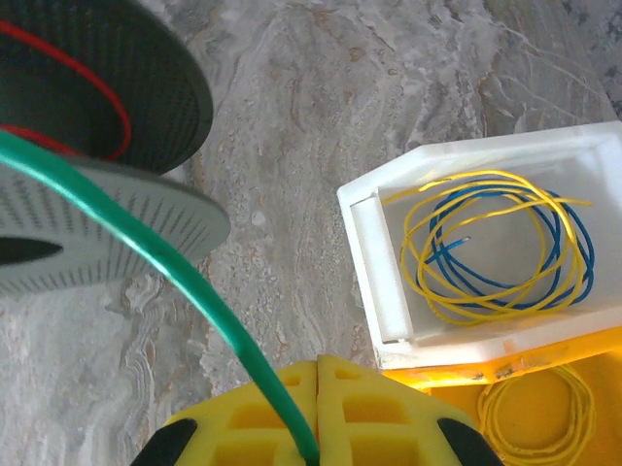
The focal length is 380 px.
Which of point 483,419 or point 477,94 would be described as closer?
point 483,419

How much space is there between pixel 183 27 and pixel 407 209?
23.2 centimetres

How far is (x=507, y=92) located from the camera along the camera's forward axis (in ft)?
1.094

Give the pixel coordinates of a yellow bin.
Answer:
(583, 359)

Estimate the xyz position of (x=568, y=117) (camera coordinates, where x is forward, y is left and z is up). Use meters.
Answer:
(0.336, -0.229, 0.103)

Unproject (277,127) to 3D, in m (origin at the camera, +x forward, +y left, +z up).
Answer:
(0.296, 0.027, 0.083)

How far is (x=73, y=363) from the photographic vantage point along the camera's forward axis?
0.238m

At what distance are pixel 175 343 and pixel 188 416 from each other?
201mm

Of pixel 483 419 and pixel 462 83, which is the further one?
pixel 462 83

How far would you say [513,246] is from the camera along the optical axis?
0.282m

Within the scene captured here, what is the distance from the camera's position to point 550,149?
23.6 cm

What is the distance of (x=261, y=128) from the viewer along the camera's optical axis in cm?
29.4

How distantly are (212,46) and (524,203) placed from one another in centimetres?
26.4

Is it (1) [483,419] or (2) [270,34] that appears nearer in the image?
(1) [483,419]

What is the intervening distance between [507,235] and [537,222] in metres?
0.023

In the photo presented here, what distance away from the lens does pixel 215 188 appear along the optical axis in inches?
10.92

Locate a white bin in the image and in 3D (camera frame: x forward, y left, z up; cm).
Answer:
(374, 262), at (24.4, -4.0, -1.9)

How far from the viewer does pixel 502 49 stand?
0.344 meters

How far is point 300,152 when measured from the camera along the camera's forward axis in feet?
0.961
